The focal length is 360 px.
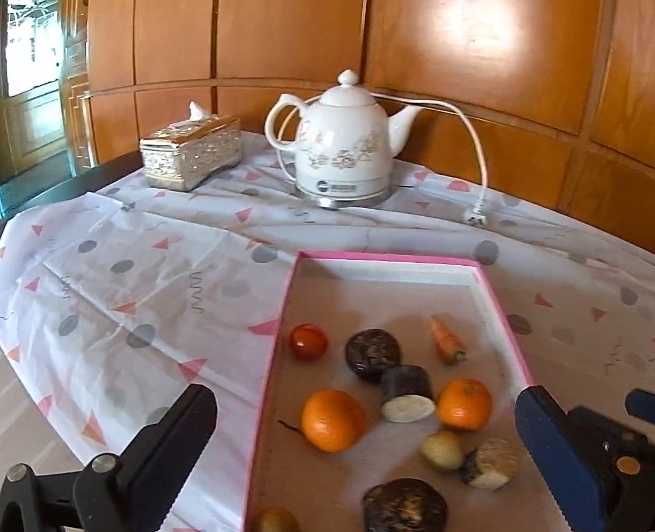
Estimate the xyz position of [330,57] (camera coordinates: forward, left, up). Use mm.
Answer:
(586, 4, 386)

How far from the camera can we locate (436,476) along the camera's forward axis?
0.638ft

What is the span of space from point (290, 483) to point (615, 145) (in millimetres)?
604

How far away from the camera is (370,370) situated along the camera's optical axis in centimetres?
25.0

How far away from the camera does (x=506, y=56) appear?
432 mm

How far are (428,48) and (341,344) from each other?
487mm

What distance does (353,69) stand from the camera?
577 mm

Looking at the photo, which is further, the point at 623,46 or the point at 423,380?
the point at 623,46

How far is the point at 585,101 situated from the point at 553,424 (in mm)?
546

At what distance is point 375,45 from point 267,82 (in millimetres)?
253

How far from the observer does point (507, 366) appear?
10.13 inches

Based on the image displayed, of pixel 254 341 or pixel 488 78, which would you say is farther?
pixel 488 78

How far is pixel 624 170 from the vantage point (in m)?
0.406

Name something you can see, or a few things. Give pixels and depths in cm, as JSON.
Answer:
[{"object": "pink tray", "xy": [275, 371], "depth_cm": 25.2}, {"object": "table", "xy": [94, 295], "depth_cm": 34.5}, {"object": "kiwi", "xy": [275, 527], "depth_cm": 14.9}, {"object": "dark cut roll", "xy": [407, 393], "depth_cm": 21.3}, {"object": "pale cut chunk", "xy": [491, 462], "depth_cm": 17.7}]

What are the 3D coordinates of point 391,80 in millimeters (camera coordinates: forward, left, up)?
(551, -102, 321)

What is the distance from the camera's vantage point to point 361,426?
20.5 cm

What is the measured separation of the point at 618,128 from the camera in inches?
15.07

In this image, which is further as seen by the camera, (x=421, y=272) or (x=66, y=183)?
(x=66, y=183)
